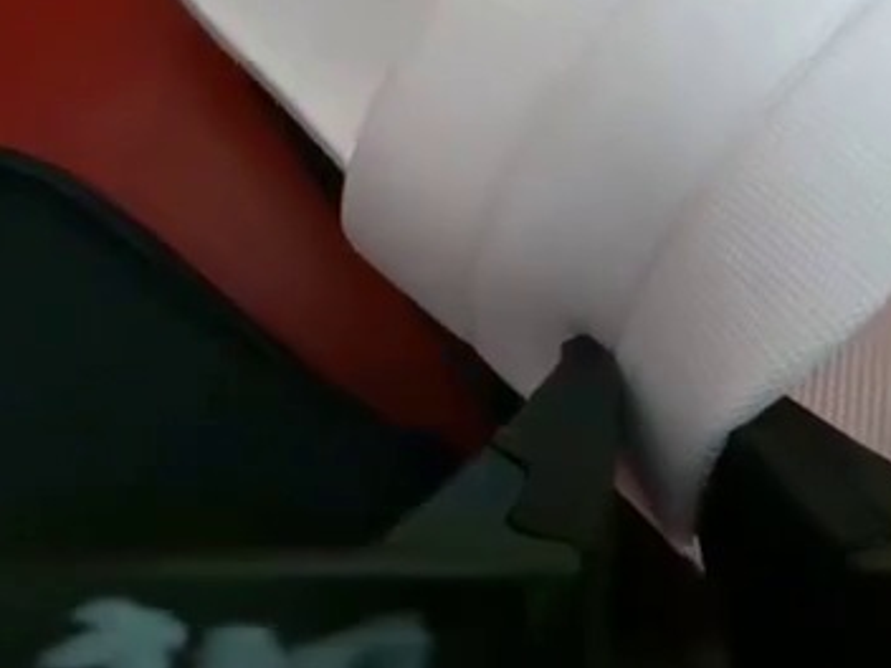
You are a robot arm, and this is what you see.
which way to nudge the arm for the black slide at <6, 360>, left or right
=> left
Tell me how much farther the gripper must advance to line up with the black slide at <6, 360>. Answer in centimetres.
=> 7.0
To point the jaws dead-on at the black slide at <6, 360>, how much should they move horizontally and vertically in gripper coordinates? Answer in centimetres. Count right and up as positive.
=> -14.0, -3.7
